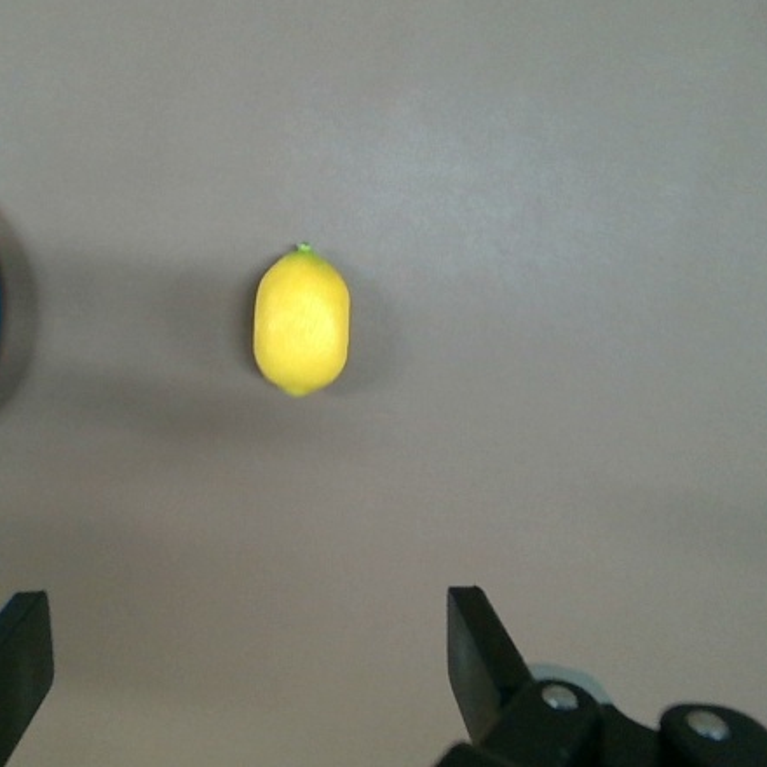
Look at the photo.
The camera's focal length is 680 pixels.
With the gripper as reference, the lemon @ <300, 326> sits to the right.
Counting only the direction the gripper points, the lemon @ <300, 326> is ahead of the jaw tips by 9 inches.
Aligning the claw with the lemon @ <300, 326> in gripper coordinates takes 1 inch right and 2 inches up.
